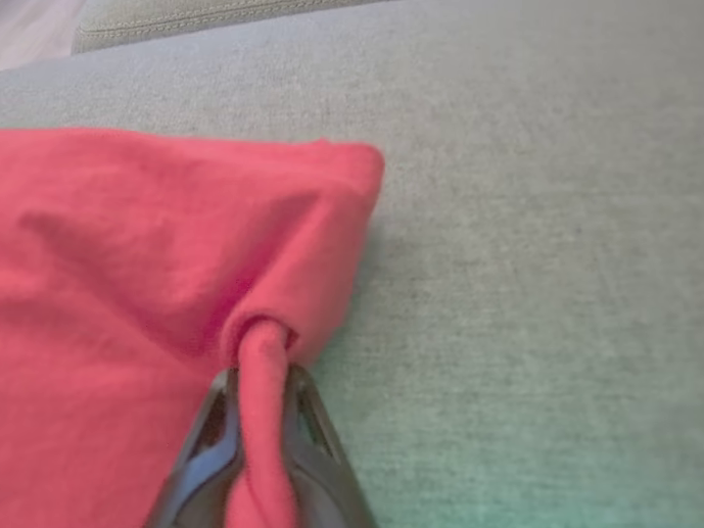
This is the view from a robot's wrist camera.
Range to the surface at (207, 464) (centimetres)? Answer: 7.2 centimetres.
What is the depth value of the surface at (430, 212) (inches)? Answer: 5.6 inches.
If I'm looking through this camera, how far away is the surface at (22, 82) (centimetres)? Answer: 24.6 centimetres.
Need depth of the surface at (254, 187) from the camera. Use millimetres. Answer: 109 millimetres.
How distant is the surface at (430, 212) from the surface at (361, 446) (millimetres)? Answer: 69 millimetres.
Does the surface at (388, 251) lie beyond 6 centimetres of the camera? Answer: Yes.
